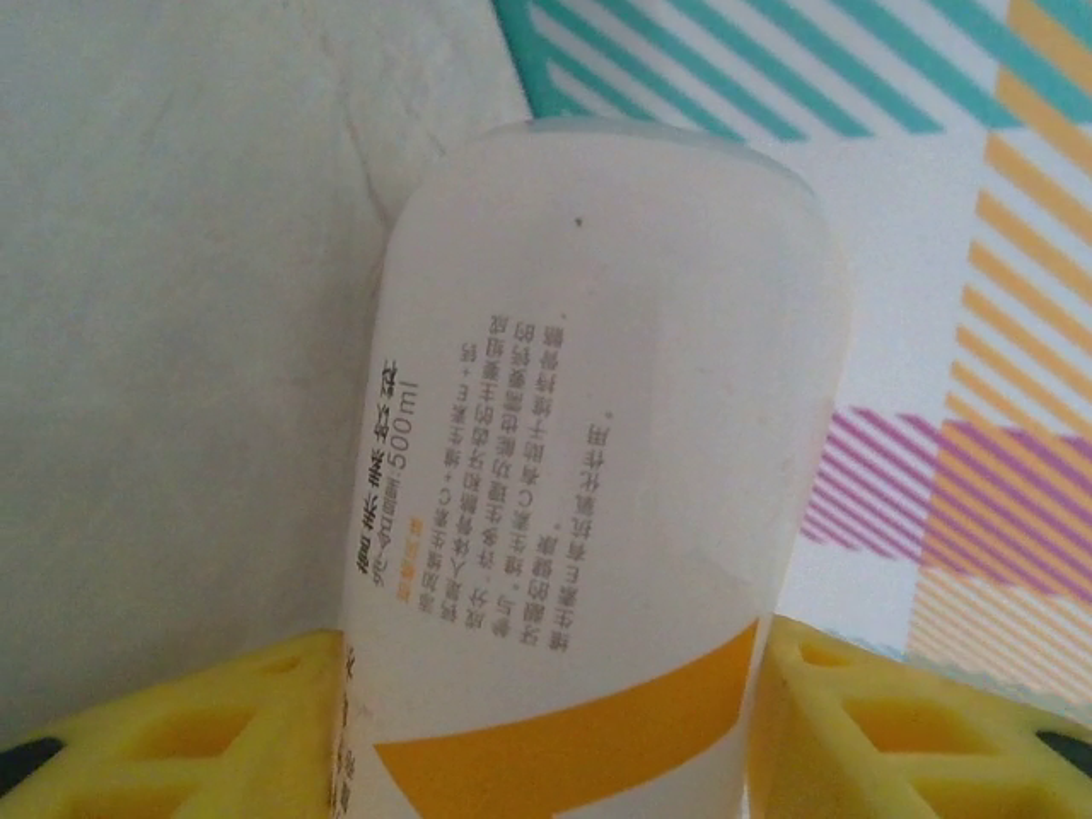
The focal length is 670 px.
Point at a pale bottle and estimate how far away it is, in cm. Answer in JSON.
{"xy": [580, 444], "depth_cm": 6.8}
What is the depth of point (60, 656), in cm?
7.5
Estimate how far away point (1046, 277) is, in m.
0.139
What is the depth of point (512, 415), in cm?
6.9
